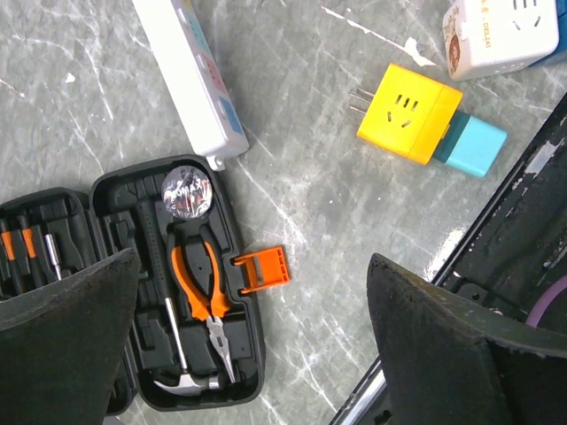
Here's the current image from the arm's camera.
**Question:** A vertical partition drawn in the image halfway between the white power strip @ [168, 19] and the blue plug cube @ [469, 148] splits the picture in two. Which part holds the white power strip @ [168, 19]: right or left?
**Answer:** left

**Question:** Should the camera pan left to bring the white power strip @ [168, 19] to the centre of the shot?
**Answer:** yes

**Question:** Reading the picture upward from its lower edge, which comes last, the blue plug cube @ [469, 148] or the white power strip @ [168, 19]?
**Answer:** the white power strip

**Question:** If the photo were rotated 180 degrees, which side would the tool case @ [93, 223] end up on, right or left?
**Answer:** right

